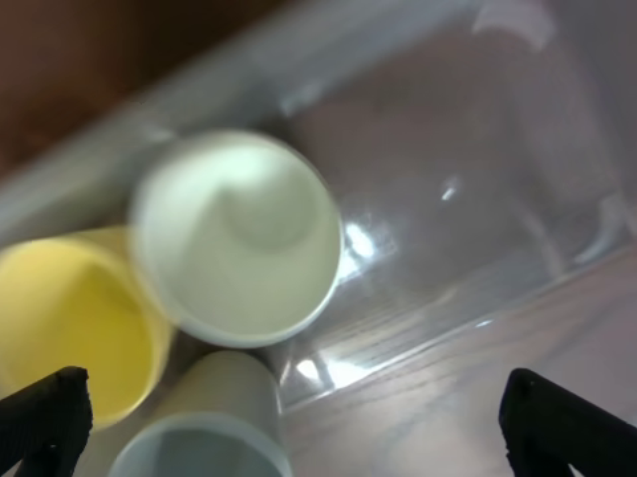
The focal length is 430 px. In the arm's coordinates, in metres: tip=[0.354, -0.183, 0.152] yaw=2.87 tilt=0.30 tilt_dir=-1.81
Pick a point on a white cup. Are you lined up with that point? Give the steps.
White cup: at (238, 244)
Where the gripper would land: (289, 294)
Offset right in the picture ≈ -0.022 m
Offset up in the picture ≈ 0.019 m
Picture right, in the arm's axes = (cos(yaw), sin(yaw)) = (cos(2.87), sin(2.87)) = (-0.963, 0.268)
Picture up, in the arm's axes = (-sin(yaw), cos(yaw)) = (-0.268, -0.963)
Move = offset right * picture right + offset up * picture up = -0.022 * (-0.963, 0.268) + 0.019 * (-0.268, -0.963) = (0.016, -0.024) m
New position = tip + move = (0.354, -0.183) + (0.016, -0.024) = (0.370, -0.207) m
Length of the move = sqrt(0.016^2 + (-0.024)^2) = 0.029 m
Lined up (within 0.02 m)? 0.029 >= 0.02, so no
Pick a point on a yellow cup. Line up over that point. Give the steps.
Yellow cup: at (55, 312)
Where the gripper would land: (289, 294)
Offset right in the picture ≈ -0.102 m
Offset up in the picture ≈ -0.012 m
Picture right, in the arm's axes = (cos(yaw), sin(yaw)) = (cos(2.87), sin(2.87)) = (-0.963, 0.268)
Picture up, in the arm's axes = (-sin(yaw), cos(yaw)) = (-0.268, -0.963)
Move = offset right * picture right + offset up * picture up = -0.102 * (-0.963, 0.268) + (-0.012) * (-0.268, -0.963) = (0.101, -0.016) m
New position = tip + move = (0.354, -0.183) + (0.101, -0.016) = (0.455, -0.199) m
Length of the move = sqrt(0.101^2 + (-0.016)^2) = 0.102 m
Lined up to begin with (within 0.02 m)? 0.102 >= 0.02, so no
